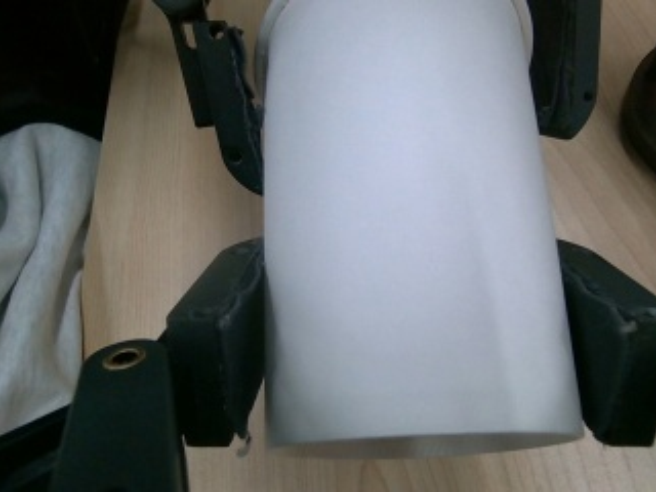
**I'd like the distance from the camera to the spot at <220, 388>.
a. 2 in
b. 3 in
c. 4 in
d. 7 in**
b.

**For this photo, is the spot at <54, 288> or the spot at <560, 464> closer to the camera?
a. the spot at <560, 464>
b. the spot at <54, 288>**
a.

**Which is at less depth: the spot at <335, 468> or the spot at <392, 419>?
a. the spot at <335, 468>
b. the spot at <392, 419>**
b.

